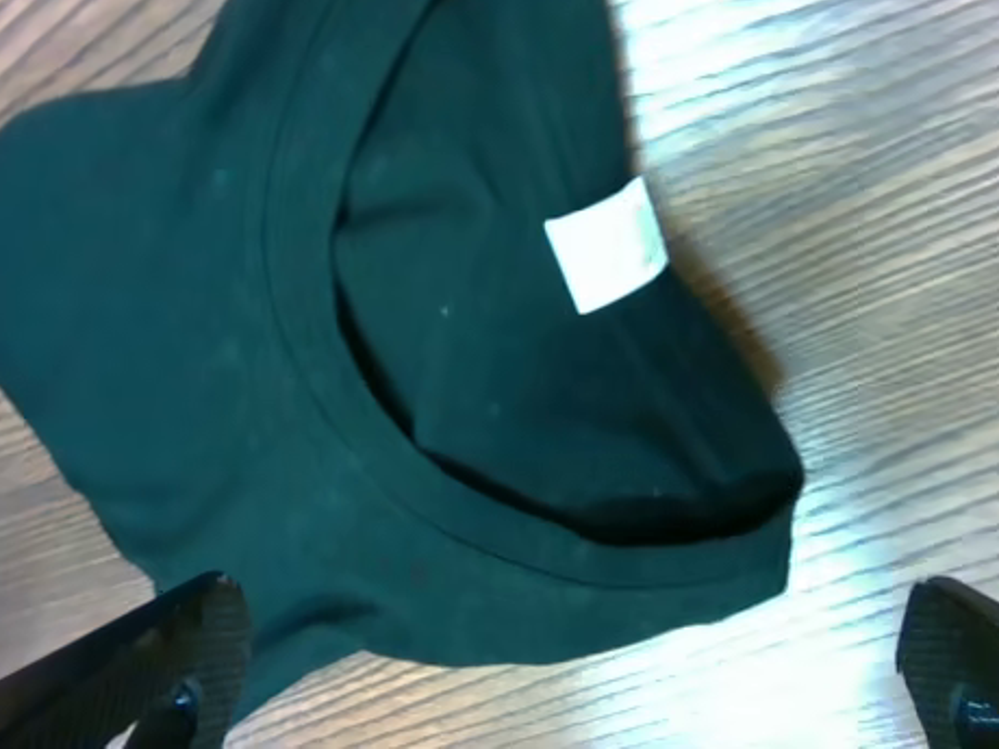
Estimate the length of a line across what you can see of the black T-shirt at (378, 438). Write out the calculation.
Actual span ≈ 23.7 cm
Edge pixels: (212, 34), (473, 666)
Apparent span = √((473 - 212)² + (666 - 34)²) = 684 px
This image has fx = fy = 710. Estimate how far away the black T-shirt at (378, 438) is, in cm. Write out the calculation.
Depth = focal length × actual span / apparent span = 710 × 23.7 / 684 = 24.6 cm
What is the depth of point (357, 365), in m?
0.24
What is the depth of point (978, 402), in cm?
22.0
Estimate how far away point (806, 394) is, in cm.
22.8
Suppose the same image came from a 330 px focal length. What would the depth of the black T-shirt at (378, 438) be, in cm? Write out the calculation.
Depth = focal length × actual span / apparent span = 330 × 23.7 / 684 = 11.4 cm
